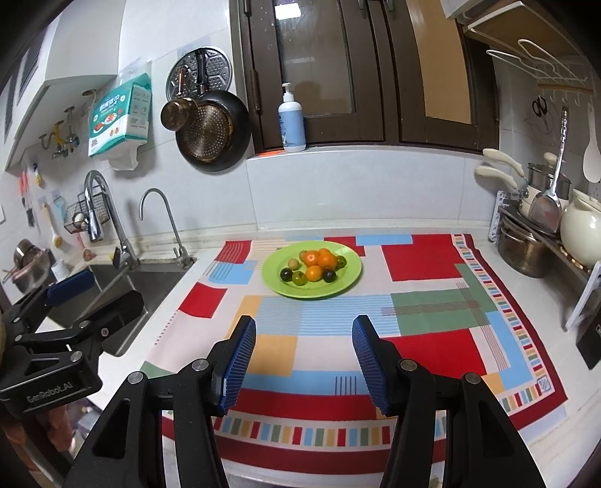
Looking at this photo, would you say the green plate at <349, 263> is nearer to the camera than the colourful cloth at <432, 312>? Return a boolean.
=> false
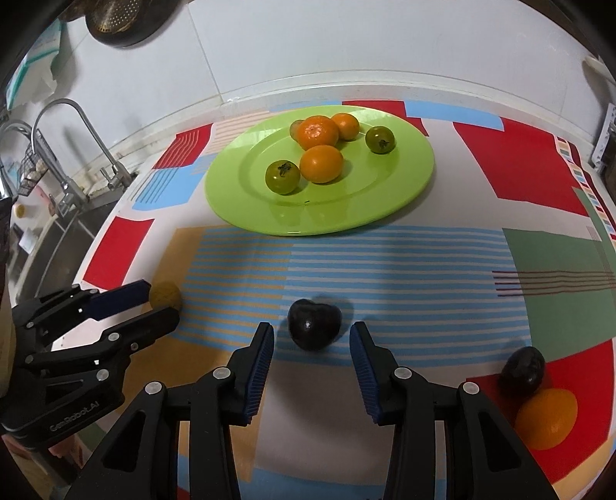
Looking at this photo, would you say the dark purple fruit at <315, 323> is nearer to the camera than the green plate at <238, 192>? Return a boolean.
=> true
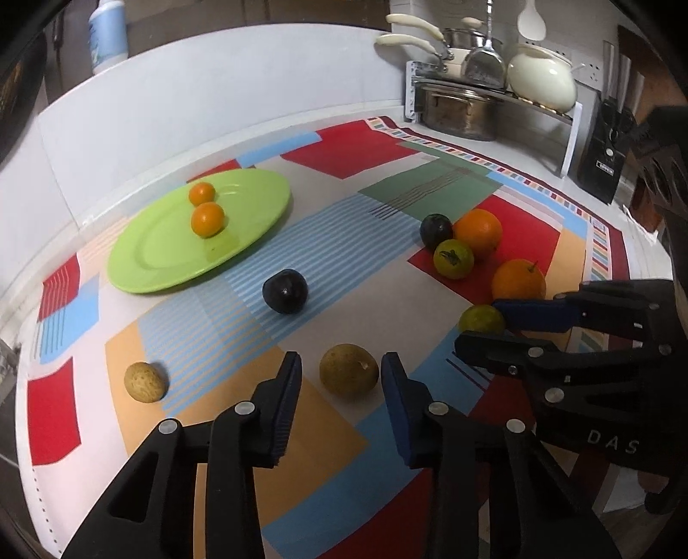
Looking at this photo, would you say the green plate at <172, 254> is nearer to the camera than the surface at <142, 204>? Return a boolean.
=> true
